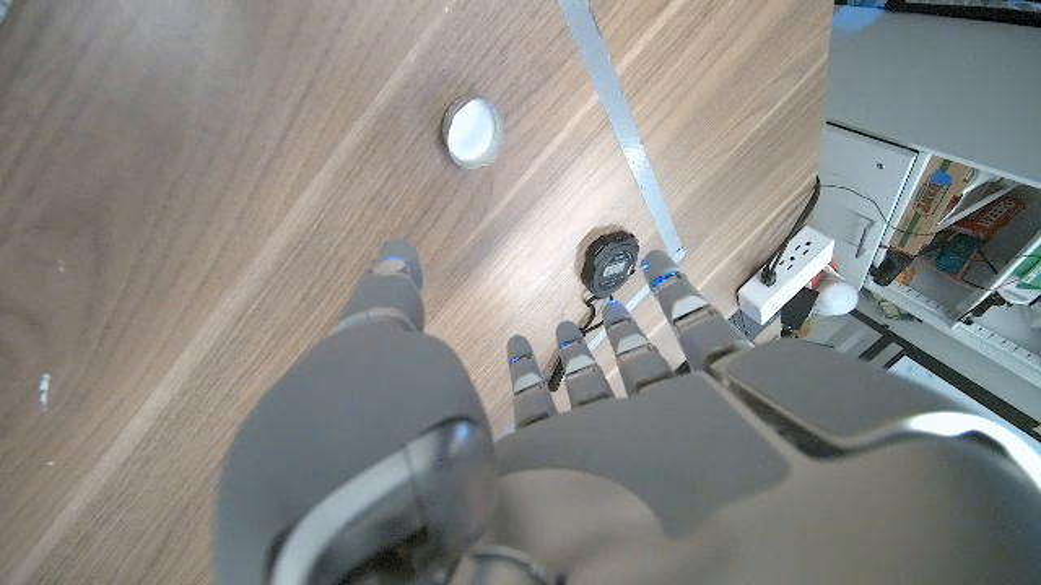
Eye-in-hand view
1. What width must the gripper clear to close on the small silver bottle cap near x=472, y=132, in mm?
approx. 40 mm
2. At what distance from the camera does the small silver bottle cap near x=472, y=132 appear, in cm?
approx. 23.4 cm
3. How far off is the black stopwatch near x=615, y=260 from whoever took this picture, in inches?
approx. 14.2 in
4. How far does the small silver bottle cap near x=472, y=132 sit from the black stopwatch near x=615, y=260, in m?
approx. 0.189 m
